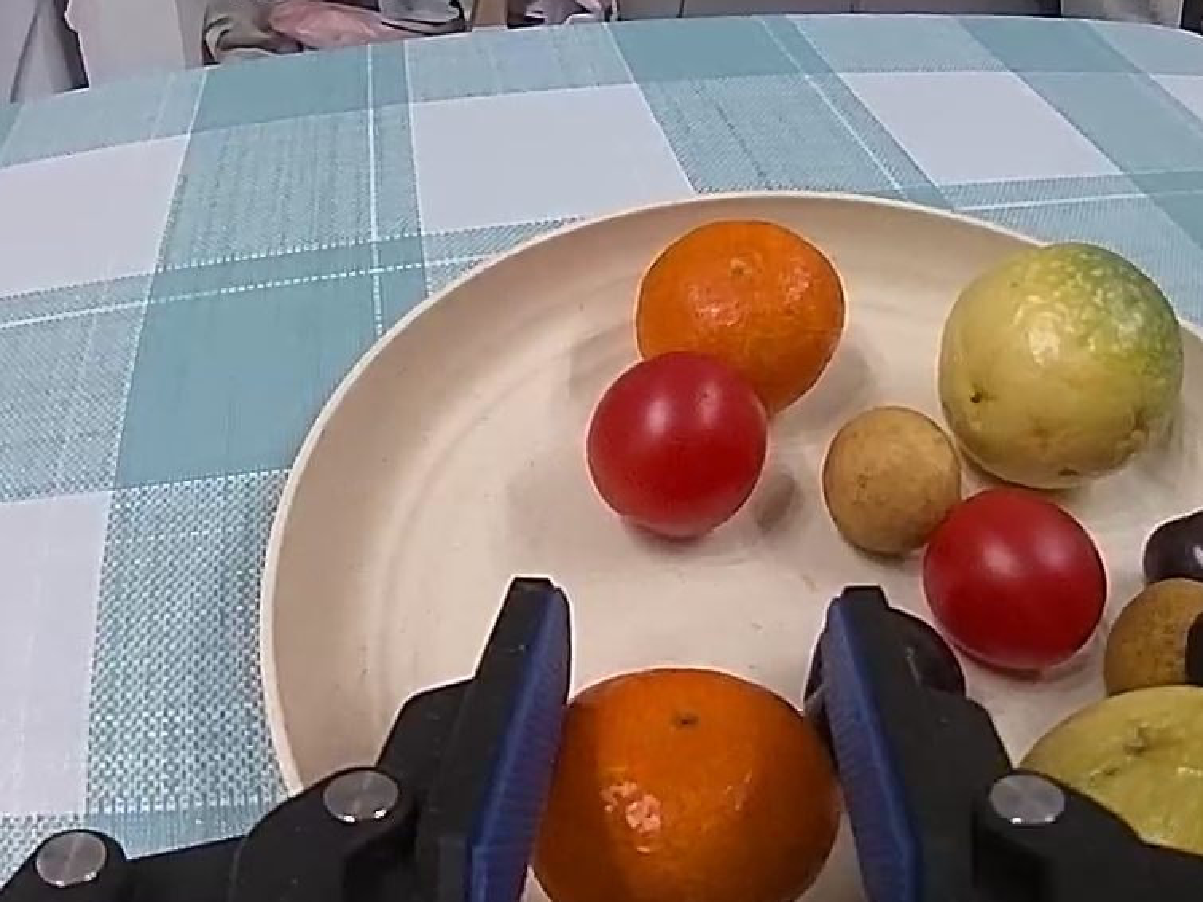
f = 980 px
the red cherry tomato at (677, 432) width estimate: 29 mm
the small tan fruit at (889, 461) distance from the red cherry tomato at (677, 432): 37 mm
